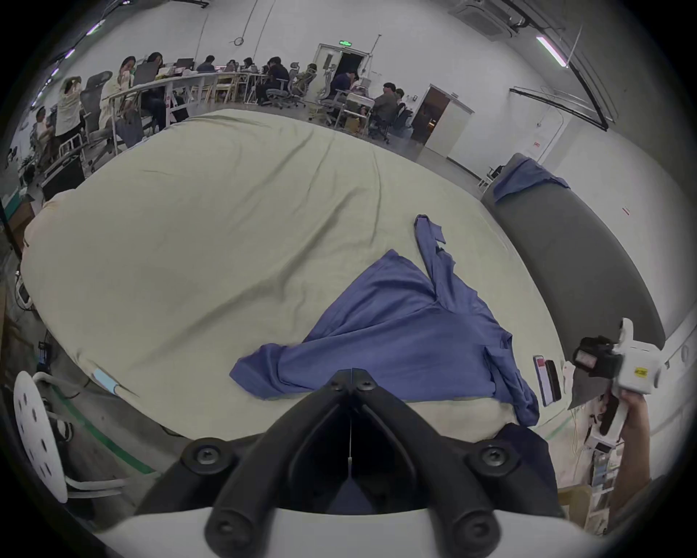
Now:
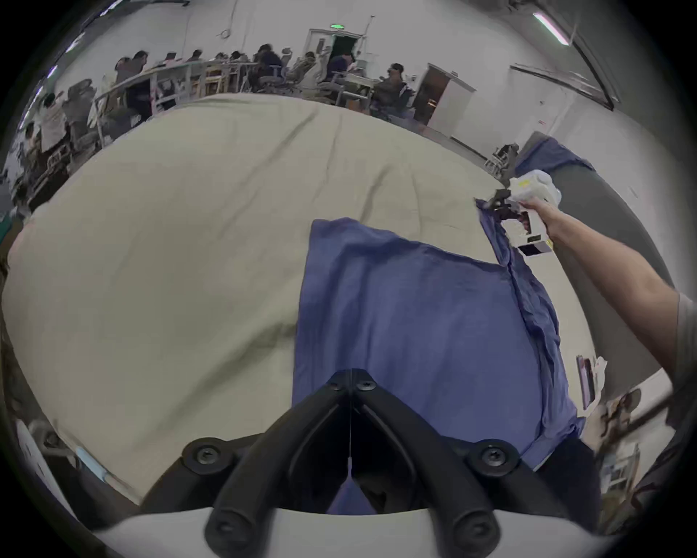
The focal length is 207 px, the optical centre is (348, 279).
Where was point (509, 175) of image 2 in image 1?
[488, 195]
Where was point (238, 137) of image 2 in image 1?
[243, 159]
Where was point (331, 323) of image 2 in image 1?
[292, 290]
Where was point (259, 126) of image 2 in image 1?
[260, 150]
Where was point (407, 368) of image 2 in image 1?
[338, 324]
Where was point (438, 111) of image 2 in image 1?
[436, 132]
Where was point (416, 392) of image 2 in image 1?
[343, 339]
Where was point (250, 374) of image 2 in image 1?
[239, 312]
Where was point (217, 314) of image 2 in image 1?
[224, 278]
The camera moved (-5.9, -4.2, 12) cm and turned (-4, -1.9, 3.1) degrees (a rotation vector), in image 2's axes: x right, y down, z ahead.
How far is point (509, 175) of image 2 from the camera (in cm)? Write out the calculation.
Same point in image 1: (488, 195)
Lens distortion: too large to triangulate
Depth by eye ≈ 100.9 cm
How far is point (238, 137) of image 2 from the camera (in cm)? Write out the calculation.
Same point in image 1: (243, 159)
Lens distortion: too large to triangulate
Depth by eye ≈ 36.6 cm
